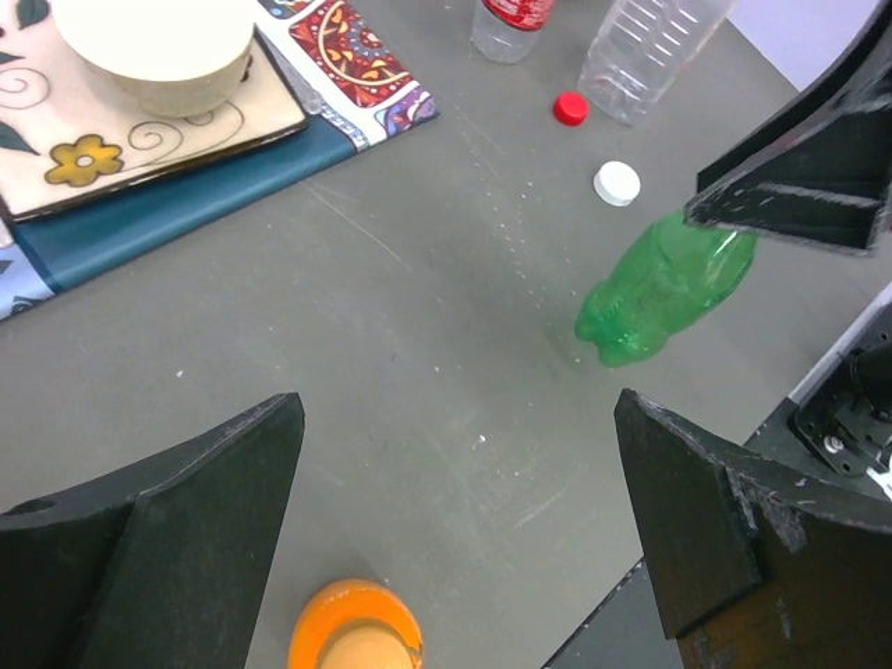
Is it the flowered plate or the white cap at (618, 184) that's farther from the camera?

The white cap

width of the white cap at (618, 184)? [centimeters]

4.1 cm

